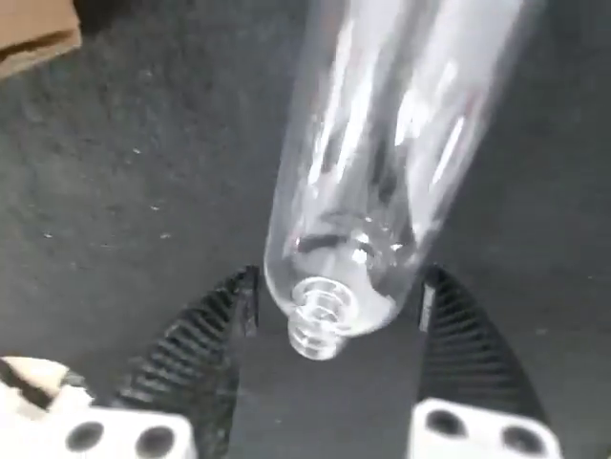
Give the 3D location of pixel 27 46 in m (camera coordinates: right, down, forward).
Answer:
(-0.063, -0.041, 0.100)

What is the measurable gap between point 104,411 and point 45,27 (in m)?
0.090

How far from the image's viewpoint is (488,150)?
4.54 inches

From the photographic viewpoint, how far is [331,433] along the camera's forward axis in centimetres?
20.2

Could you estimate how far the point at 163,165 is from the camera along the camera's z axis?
0.454ft

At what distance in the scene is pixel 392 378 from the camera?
0.565 feet

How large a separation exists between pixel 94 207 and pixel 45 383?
134 mm

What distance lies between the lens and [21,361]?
223 millimetres

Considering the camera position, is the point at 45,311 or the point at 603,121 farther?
the point at 45,311

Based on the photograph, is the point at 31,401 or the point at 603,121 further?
the point at 31,401

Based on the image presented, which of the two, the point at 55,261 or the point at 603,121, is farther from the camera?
the point at 55,261

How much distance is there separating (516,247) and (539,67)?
5.2 cm

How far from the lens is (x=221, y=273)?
0.524 feet

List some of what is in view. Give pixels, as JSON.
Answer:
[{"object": "capless bottle", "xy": [382, 142]}]

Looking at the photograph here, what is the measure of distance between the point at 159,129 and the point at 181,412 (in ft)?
0.273

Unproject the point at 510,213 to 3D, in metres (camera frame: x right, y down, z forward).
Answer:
(0.060, -0.002, 0.124)

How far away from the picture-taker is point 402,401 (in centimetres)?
17.9

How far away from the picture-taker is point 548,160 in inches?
4.48
